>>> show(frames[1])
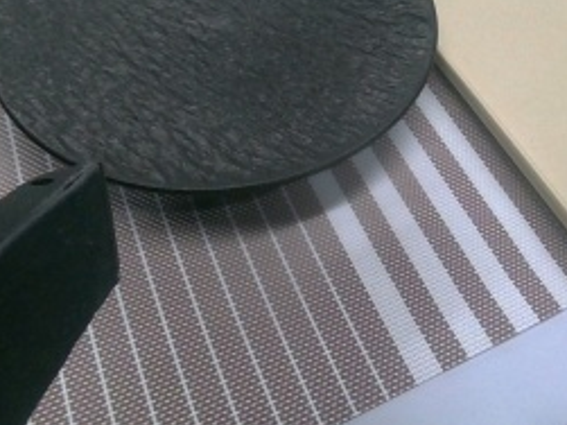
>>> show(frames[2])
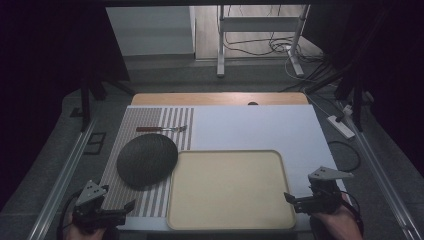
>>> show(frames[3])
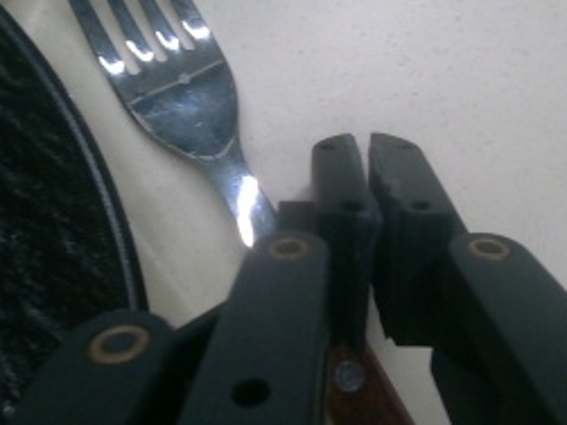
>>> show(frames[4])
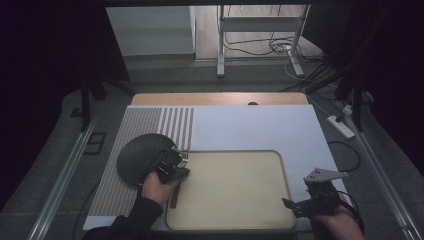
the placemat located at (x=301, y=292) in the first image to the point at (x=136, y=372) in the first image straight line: 65 mm.
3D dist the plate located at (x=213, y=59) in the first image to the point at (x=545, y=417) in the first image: 208 mm.
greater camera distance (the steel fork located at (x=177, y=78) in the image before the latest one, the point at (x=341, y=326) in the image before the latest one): The steel fork located at (x=177, y=78) in the image before the latest one.
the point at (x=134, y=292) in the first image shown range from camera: 192 mm.
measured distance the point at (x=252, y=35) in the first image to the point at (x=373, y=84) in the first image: 70 mm.
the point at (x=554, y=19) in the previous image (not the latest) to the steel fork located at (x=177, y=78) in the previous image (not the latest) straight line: 96 mm.
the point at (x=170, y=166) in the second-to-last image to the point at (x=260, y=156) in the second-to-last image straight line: 20 mm.
